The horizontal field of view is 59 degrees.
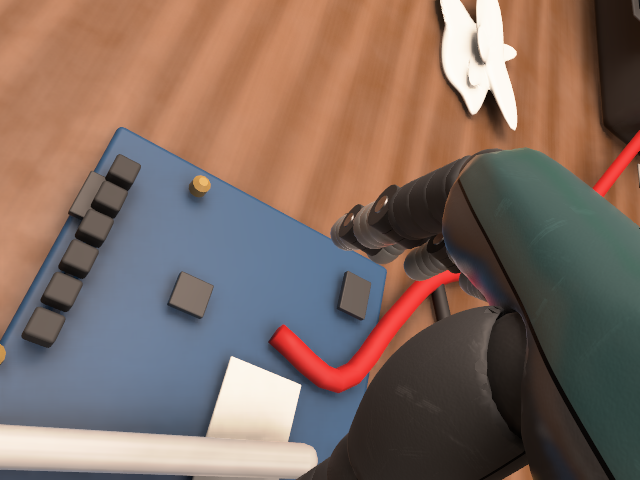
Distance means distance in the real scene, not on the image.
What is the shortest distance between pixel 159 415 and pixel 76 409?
43 millimetres

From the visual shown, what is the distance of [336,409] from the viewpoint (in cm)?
36.6

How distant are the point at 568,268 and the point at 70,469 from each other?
245 millimetres

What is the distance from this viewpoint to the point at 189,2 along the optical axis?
43.3cm

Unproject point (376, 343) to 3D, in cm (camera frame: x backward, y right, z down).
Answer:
(-38.8, 3.9, 7.2)

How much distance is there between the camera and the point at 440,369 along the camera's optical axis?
3.85 inches

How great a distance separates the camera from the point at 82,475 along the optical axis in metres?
0.276

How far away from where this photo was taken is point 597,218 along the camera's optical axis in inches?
4.03

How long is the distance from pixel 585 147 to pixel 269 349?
53.0 cm

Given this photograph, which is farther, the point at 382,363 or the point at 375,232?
the point at 382,363

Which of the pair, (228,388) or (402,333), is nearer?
(228,388)

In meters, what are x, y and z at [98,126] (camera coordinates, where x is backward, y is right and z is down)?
(-0.355, -0.140, -0.072)

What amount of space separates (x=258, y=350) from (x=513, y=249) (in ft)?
0.873

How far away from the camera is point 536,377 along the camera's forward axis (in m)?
0.084

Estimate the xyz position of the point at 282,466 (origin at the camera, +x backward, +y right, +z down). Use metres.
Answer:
(-0.295, -0.020, 0.119)

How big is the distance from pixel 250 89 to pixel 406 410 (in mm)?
371

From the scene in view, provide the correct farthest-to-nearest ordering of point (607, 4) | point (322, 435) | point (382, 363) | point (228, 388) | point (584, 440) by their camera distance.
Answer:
point (607, 4), point (382, 363), point (322, 435), point (228, 388), point (584, 440)

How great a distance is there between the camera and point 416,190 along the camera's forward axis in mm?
161

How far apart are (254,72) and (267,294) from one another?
0.185m

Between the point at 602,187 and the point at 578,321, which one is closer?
the point at 578,321

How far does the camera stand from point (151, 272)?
13.05 inches

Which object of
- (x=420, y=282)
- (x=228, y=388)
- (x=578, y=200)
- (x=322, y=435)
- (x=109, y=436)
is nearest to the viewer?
(x=578, y=200)

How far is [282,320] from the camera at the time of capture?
36.8 cm
